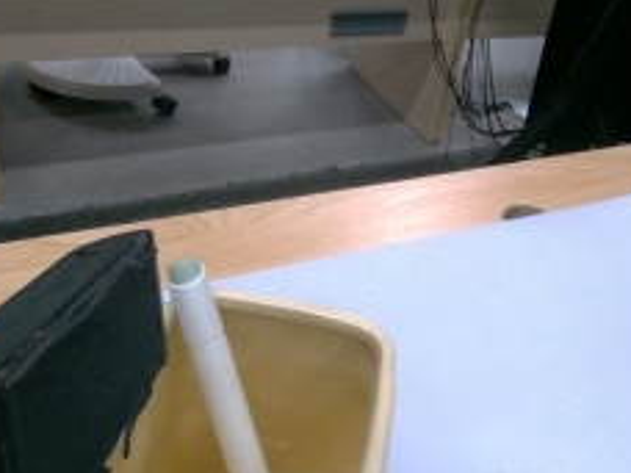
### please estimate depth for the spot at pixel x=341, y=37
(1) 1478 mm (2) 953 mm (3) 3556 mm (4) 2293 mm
1

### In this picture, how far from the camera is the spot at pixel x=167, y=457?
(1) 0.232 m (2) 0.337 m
1

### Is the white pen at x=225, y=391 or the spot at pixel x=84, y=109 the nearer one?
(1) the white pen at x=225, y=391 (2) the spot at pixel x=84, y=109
1

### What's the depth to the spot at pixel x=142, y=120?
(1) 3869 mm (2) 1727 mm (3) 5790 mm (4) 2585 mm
2

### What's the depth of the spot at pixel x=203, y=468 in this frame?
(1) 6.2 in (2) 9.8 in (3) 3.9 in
2

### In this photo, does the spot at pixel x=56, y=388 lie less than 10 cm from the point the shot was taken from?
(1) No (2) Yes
2

